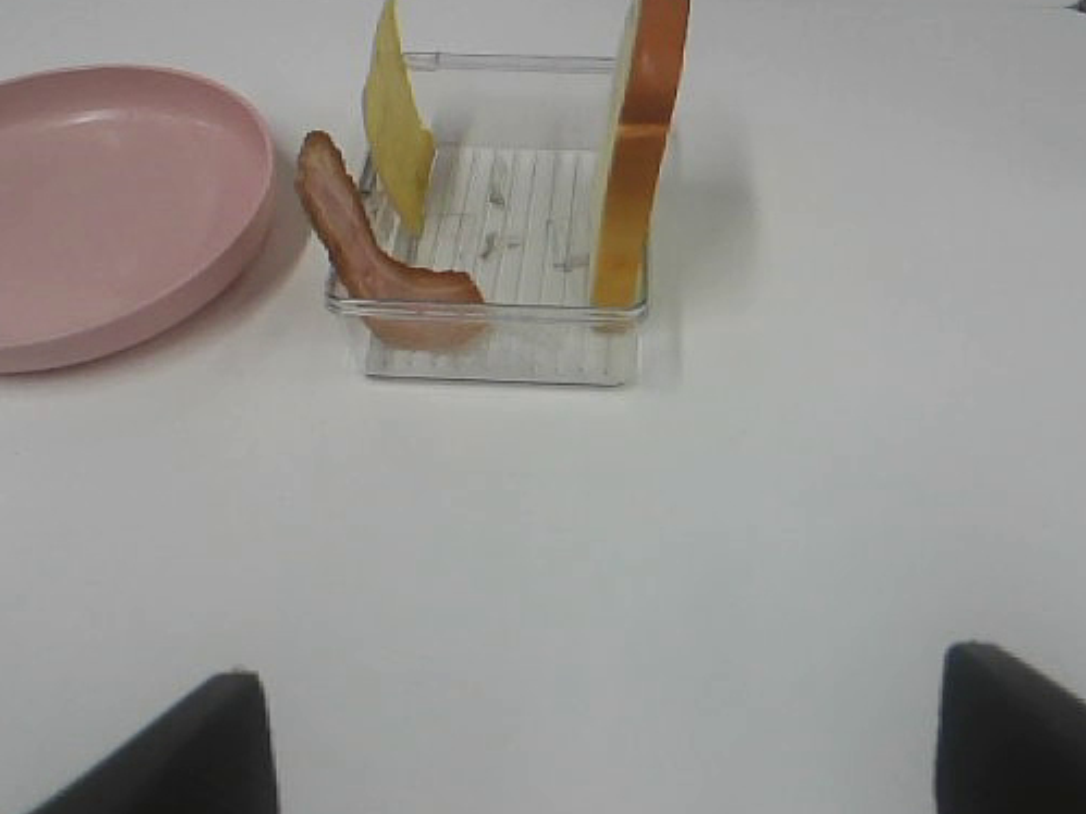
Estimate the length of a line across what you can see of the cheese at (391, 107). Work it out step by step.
True size ~ 8.8 cm
Endpoints: (373, 41), (424, 226)
Apparent size = sqrt((424 - 373)**2 + (226 - 41)**2) = 192 px
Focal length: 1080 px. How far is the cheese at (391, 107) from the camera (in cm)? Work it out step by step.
Depth = focal length * true size / apparent size = 1080 * 8.8 / 192 = 49.5 cm
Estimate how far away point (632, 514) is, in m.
0.431
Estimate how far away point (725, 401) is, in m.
0.469
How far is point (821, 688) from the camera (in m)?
0.382
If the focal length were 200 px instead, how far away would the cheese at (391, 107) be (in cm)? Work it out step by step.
Depth = focal length * true size / apparent size = 200 * 8.8 / 192 = 9.2 cm
